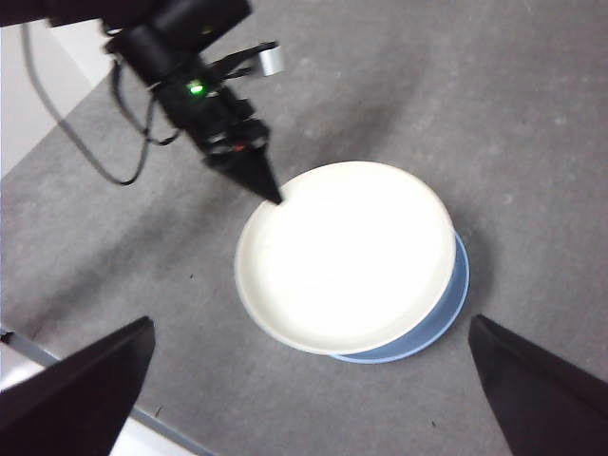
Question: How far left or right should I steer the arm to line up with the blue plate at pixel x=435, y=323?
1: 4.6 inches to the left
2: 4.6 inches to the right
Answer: 2: 4.6 inches to the right

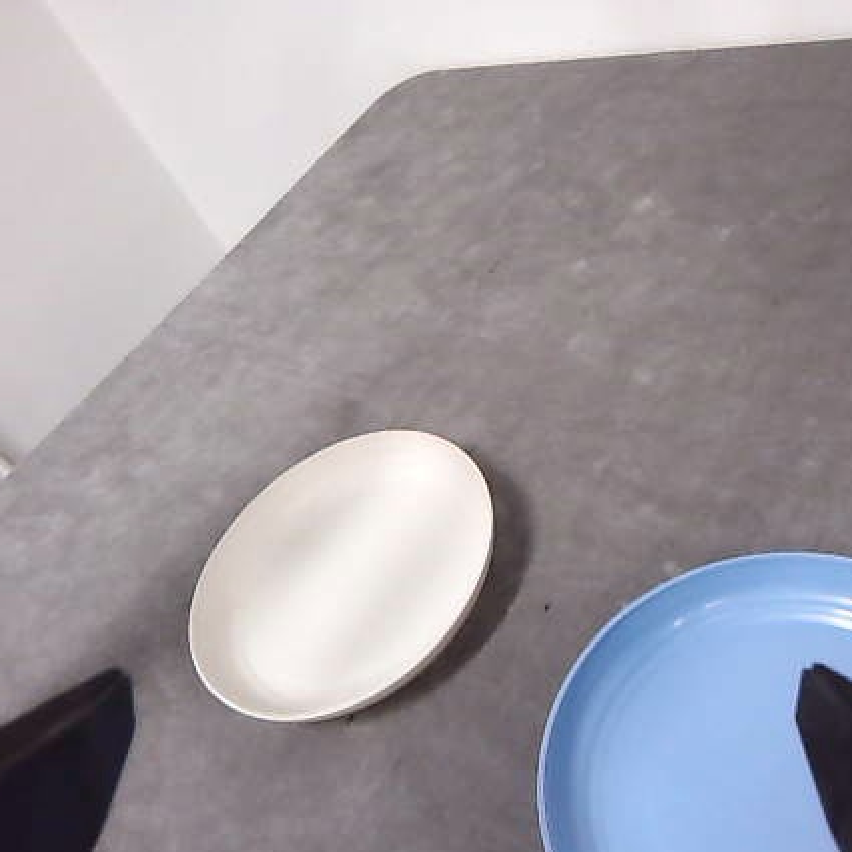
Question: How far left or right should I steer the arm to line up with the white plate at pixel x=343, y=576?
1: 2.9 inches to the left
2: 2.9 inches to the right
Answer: 1: 2.9 inches to the left

